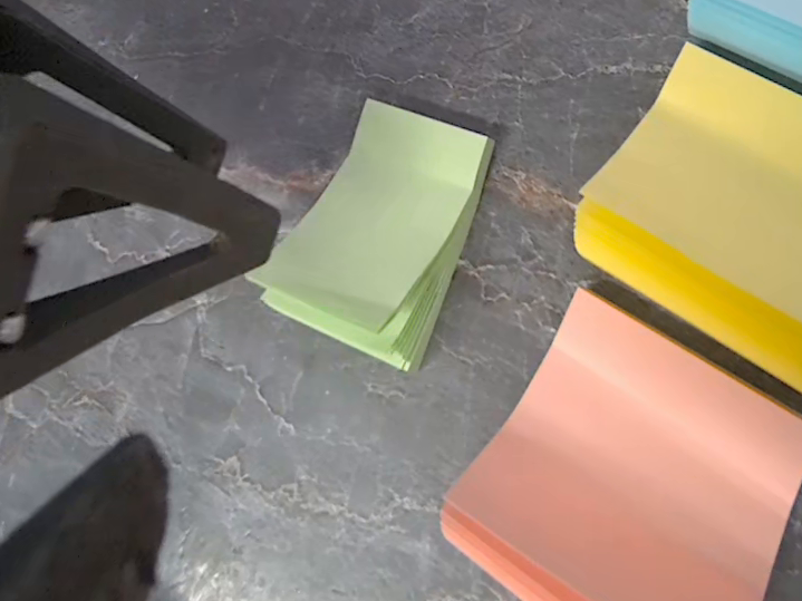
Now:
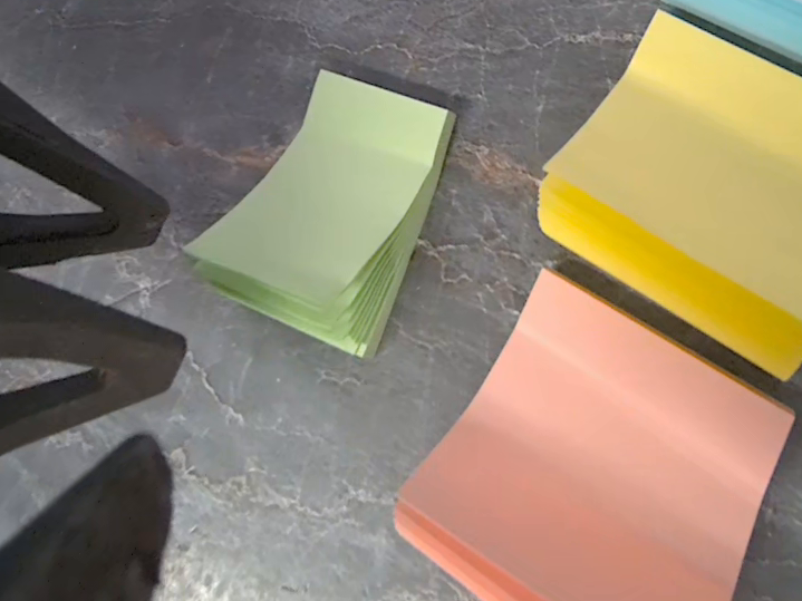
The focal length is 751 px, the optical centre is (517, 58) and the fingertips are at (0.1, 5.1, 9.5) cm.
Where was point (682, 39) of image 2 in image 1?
[709, 70]
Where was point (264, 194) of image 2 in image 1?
[314, 216]
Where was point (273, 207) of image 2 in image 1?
[323, 228]
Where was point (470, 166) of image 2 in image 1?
[508, 190]
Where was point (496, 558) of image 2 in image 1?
[541, 560]
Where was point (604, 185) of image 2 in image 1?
[636, 209]
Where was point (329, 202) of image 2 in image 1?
[376, 223]
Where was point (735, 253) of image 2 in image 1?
[763, 274]
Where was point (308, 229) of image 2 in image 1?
[355, 248]
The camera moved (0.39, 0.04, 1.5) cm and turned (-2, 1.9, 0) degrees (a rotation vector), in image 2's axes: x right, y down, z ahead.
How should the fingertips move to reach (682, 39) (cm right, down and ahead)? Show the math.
Match in image 1: (709, 70)
Lens distortion: small
Corrected for the turn = (709, 70) rotated by (2, -1.9, 0) degrees = (683, 44)
Shift in y = 44 - 39 = 5 px, too small to triangulate
Estimated depth ~ 23.8 cm
Right of the camera = (x - centre x) * depth / focal length = (682 - 517) * 23.8 / 751 = 5.2 cm
Down from the camera = (y - centre y) * depth / focal length = (39 - 58) * 23.8 / 751 = -0.6 cm
From the fingertips = (right, down, depth) - fingertips = (5.2, -0.6, 23.8) - (0.1, 5.1, 9.5) = (5.1, -5.7, 14.3) cm
Between the fingers? no
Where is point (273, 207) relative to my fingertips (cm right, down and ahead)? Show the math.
Match in image 1: (323, 228)
Lens distortion: small
Corrected for the turn = (323, 228) rotated by (2, -1.9, 0) degrees = (298, 202)
Shift in x = 298 - 273 = 25 px
Pixels from centre = 298 - 517 = -219 px
Depth = (focal length * move right - pixels from centre * move ahead) / shift = (751 * 0.39 - (-219) * 1.5) / 25 = (292.89 - (-328.5)) / 25 = 621.39 / 25 = 24.9 cm
Right of the camera ~ -8.1 cm
Down from the camera ~ 4.6 cm
From the fingertips = (right, down, depth) - fingertips = (-8.1, 4.6, 24.9) - (0.1, 5.1, 9.5) = (-8.2, -0.5, 15.4) cm
Between the fingers? no
